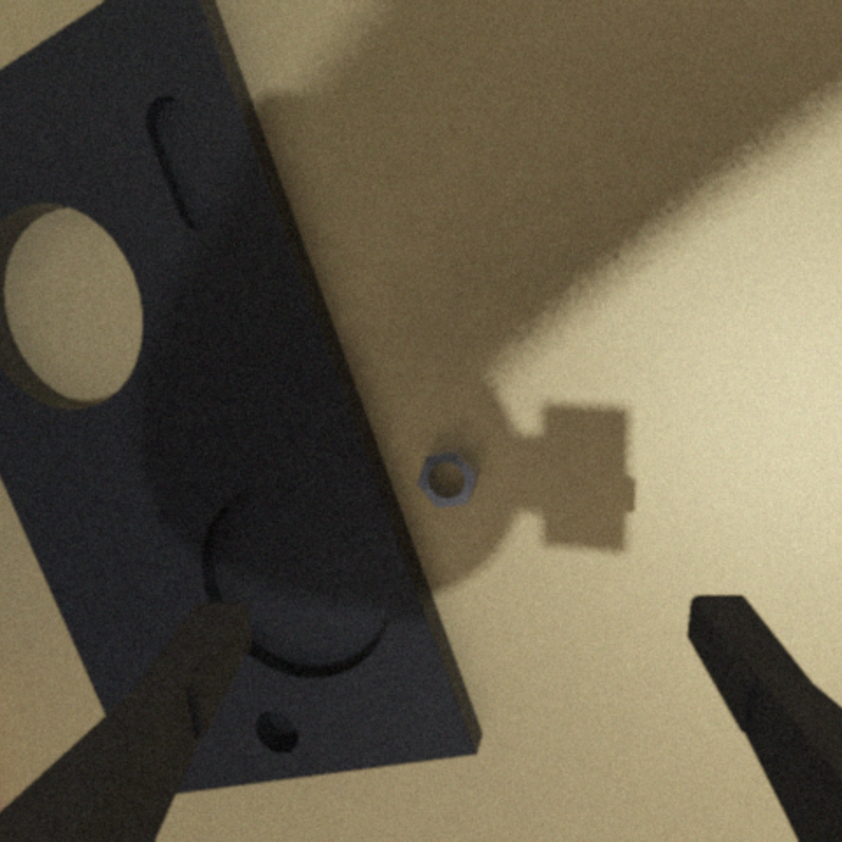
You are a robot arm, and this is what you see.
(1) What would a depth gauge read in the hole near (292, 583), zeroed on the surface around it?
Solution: Roughly 0.5 centimeters
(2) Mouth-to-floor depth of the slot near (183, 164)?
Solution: Roughly 0.4 centimeters
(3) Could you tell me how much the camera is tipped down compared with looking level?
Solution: Roughly 69°
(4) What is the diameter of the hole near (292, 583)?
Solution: Roughly 5.4 centimeters
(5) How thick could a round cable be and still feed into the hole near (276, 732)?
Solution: Roughly 1.3 centimeters
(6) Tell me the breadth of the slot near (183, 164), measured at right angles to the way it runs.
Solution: Roughly 1.2 centimeters
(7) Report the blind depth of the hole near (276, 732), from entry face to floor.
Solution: Roughly 0.7 centimeters
